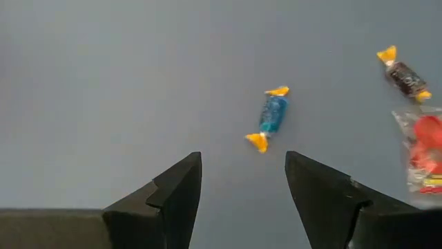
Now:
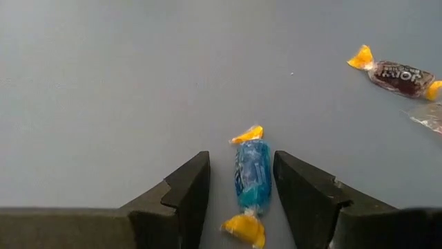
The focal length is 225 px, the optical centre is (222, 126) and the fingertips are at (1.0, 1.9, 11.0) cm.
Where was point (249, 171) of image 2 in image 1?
[270, 114]
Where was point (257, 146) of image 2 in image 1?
[280, 101]
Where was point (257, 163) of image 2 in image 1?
[275, 111]
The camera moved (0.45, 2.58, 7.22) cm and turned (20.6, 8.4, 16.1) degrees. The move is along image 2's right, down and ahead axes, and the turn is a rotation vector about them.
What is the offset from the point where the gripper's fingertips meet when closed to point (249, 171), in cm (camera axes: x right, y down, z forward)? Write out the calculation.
Same point in image 1: (270, 114)
Lens distortion: small
With the camera's turn undone = (270, 114) rotated by (-20.6, -8.4, -16.1) degrees = (244, 187)
Parallax in y = 187 − 171 = 16 px
Pixels from centre = 187 − 126 = 61 px
Depth = (focal length × move down − pixels from centre × move ahead) / parallax = (225 × 2.58 − 61 × 7.22) / 16 = (580.5 − 440.42) / 16 = 140.08 / 16 = 8.8 cm
Right of the camera = (x − centre x) × depth / focal length = (249 − 222) × 8.8 / 225 = 1.1 cm
Down from the camera = (y − centre y) × depth / focal length = (171 − 126) × 8.8 / 225 = 1.8 cm
Offset = (right, down, depth) − fingertips = (1.1, 1.8, 8.8) − (1.0, 1.9, 11.0) = (0.1, -0.1, -2.2) cm
Would the fingertips close on that exact spot? yes
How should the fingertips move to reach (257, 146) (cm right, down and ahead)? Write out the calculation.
Same point in image 1: (280, 101)
Lens distortion: small
With the camera's turn undone = (280, 101) rotated by (-20.6, -8.4, -16.1) degrees = (249, 171)
Parallax in y = 171 − 146 = 25 px
Pixels from centre = 171 − 126 = 45 px
Depth = (focal length × move down − pixels from centre × move ahead) / parallax = (225 × 2.58 − 45 × 7.22) / 25 = (580.5 − 324.9) / 25 = 255.6 / 25 = 10.2 cm
Right of the camera = (x − centre x) × depth / focal length = (257 − 222) × 10.2 / 225 = 1.6 cm
Down from the camera = (y − centre y) × depth / focal length = (146 − 126) × 10.2 / 225 = 0.9 cm
Offset = (right, down, depth) − fingertips = (1.6, 0.9, 10.2) − (1.0, 1.9, 11.0) = (0.6, -1.0, -0.8) cm
Would the fingertips close on that exact spot? maybe
